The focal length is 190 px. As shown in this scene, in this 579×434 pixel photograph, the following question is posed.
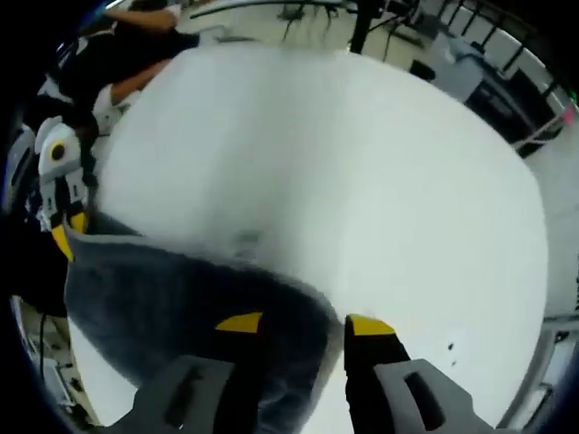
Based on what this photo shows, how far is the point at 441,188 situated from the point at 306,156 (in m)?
0.172

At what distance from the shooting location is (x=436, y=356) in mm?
131

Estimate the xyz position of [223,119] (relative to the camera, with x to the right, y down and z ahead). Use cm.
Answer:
(-8.1, -11.9, 20.8)

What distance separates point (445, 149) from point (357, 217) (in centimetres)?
19.7

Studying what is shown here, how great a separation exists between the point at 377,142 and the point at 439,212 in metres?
0.110

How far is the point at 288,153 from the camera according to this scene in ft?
0.634

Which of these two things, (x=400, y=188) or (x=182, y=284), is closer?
(x=182, y=284)

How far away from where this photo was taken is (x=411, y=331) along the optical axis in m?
0.143

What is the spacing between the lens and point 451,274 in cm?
15.8

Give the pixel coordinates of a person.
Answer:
(131, 52)

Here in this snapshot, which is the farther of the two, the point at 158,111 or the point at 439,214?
the point at 158,111

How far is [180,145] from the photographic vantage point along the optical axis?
7.79 inches

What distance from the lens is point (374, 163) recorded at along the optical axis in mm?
192

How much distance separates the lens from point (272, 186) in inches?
7.18

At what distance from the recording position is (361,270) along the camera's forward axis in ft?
0.530

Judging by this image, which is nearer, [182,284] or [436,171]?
[182,284]

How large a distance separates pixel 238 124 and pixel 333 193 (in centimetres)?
13.5

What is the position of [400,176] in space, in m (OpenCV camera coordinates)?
(0.123, -0.047, 0.189)
